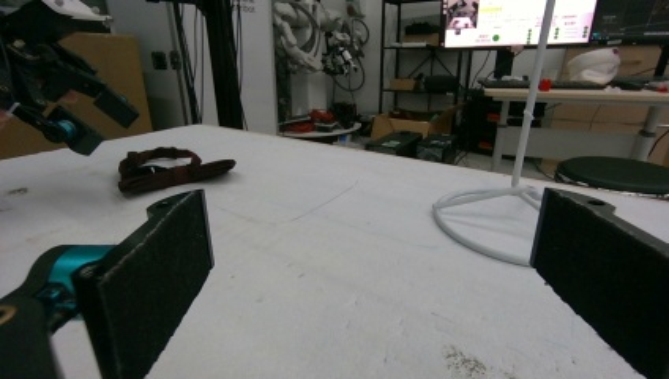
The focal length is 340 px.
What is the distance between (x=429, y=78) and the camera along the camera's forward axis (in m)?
2.945

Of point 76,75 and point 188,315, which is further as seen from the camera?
point 76,75

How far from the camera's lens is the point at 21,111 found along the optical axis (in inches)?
9.90

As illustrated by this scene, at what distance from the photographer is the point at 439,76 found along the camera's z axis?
291.8 centimetres

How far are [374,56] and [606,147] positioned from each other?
7.778 ft

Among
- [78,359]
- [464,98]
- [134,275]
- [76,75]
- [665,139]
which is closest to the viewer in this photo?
[134,275]

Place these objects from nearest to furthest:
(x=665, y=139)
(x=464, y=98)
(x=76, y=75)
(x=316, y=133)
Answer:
(x=76, y=75), (x=665, y=139), (x=464, y=98), (x=316, y=133)

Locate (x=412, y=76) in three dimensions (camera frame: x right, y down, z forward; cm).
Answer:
(76.7, -110.1, 335.6)

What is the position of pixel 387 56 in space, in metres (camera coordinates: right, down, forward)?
(0.534, -1.337, 3.446)

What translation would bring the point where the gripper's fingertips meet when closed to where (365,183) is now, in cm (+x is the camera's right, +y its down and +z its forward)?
(2.5, -1.2, 26.6)

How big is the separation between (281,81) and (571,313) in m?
3.197

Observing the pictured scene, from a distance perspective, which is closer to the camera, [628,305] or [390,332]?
[628,305]

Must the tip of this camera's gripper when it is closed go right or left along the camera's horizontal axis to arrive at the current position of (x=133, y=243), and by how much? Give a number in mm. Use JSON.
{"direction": "left", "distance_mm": 46}

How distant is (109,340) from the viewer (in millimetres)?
54

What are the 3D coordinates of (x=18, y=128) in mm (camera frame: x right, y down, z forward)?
(-1434, -273, 1546)

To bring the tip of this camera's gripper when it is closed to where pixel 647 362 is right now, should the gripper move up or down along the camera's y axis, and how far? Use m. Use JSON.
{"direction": "down", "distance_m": 0.025}

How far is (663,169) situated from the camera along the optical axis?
38.75 inches

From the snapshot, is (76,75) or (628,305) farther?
(76,75)

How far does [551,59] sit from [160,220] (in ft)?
8.012

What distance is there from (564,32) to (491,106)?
115.3cm

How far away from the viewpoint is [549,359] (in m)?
0.160

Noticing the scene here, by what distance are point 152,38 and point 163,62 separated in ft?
0.500

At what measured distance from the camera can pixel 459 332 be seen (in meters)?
0.176

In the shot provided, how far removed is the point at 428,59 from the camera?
319.7 centimetres

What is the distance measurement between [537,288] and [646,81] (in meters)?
1.616

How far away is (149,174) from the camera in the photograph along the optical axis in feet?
1.217

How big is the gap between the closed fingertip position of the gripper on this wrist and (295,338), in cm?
9.7
